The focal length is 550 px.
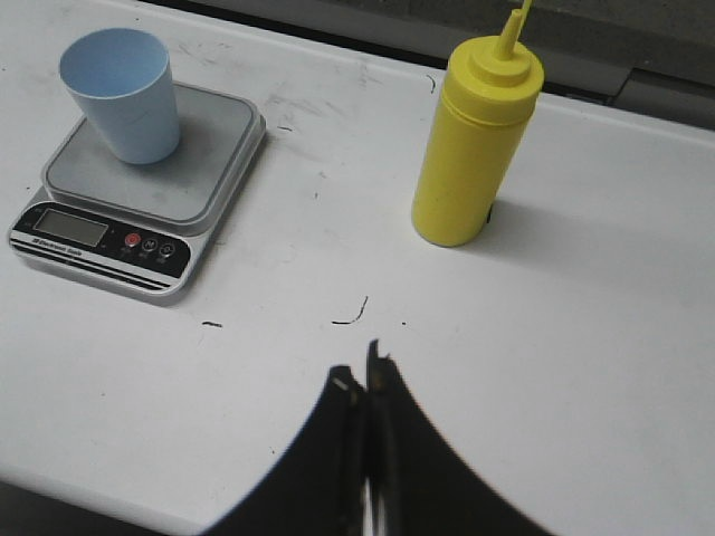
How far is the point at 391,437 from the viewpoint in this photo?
0.271 feet

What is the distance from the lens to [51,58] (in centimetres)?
56.8

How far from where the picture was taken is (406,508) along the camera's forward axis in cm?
6.5

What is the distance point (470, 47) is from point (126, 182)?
281 millimetres

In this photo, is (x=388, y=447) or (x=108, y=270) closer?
(x=388, y=447)

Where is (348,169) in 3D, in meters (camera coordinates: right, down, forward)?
(-0.006, -0.080, 0.512)

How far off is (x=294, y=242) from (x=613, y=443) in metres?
0.284

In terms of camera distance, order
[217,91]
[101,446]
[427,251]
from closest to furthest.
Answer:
1. [101,446]
2. [427,251]
3. [217,91]

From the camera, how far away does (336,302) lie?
0.439 m

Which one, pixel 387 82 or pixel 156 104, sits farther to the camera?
pixel 387 82

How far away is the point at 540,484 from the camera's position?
0.374 meters

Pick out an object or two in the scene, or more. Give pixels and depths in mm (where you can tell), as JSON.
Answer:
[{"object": "cup", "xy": [121, 94]}, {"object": "scale", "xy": [139, 202], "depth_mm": 432}, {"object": "bottle", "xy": [474, 141], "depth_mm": 353}]

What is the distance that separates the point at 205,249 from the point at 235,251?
0.025 meters

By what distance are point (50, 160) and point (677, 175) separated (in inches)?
22.14

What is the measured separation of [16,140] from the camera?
0.507 metres

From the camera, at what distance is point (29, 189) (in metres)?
0.479

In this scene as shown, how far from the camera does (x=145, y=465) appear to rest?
365 millimetres

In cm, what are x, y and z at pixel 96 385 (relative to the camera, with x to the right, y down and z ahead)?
(-18.2, 9.2, 39.1)
